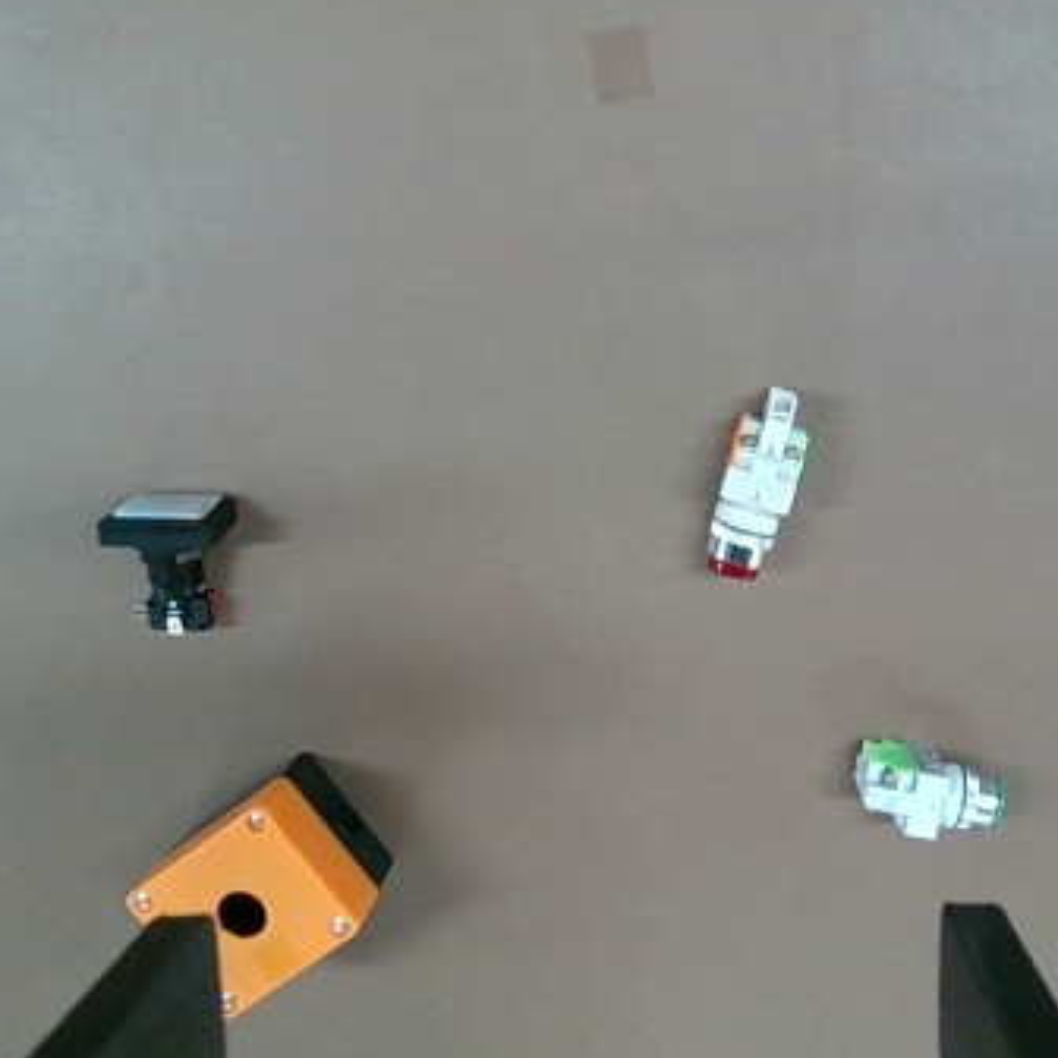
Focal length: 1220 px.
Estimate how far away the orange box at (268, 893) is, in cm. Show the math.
Physical size ≈ 7.8 cm
Edge pixels: (213, 819), (320, 963)
Apparent size = sqrt((320 - 213)^2 + (963 - 819)^2) = 179 px
Depth = focal length * physical size / apparent size = 1220 * 7.8 / 179 = 53.2 cm
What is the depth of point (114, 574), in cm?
56.5
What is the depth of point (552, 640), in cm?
56.5
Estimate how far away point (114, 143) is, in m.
0.53
